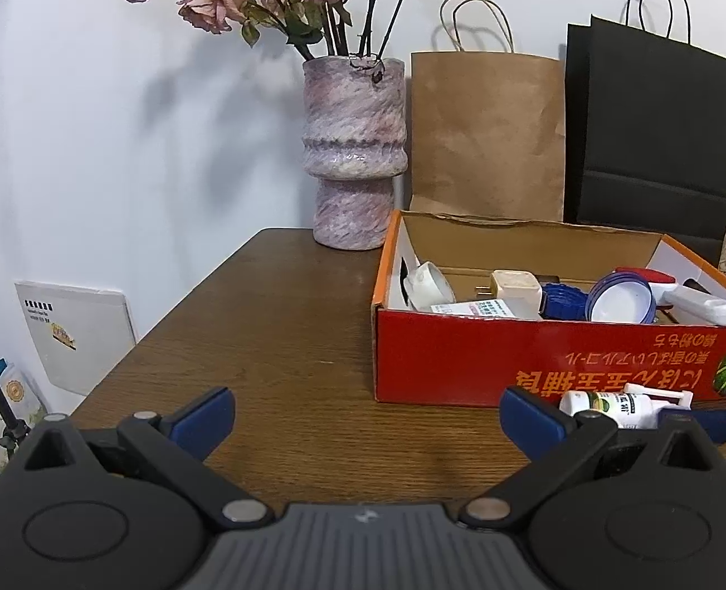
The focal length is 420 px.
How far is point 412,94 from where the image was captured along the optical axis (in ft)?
1.645

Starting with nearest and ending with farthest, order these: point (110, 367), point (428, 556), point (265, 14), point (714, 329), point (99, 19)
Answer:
point (428, 556), point (714, 329), point (265, 14), point (99, 19), point (110, 367)

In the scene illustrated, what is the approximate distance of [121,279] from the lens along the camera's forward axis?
2.444 ft

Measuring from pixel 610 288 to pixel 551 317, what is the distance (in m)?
0.065

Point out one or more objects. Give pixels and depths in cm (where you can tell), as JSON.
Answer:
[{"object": "box", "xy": [537, 361], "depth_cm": 23.2}, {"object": "brown paper bag", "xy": [488, 133], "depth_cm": 47.5}, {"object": "purple vase", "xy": [354, 150], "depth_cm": 45.4}, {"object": "bottle", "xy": [616, 408]}, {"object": "black bag", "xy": [655, 133], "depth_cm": 39.4}]

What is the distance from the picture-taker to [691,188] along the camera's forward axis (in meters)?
0.406

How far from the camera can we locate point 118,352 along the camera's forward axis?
2.683 feet

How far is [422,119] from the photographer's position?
0.505 m

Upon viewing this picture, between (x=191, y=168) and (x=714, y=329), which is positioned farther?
(x=191, y=168)

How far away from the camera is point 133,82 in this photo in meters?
0.567

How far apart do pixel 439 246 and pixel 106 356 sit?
807 mm

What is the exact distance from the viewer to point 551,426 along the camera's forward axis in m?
0.100

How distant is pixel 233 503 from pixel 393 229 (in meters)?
0.321

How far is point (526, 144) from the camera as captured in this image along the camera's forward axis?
46.7 cm

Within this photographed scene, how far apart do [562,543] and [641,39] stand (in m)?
0.560

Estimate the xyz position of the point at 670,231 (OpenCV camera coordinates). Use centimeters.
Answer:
(40.6, -8.2, 43.5)

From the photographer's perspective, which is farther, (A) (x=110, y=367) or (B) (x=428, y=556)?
(A) (x=110, y=367)

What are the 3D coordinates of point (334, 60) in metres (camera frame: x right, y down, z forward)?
(-0.032, -0.259, 0.408)
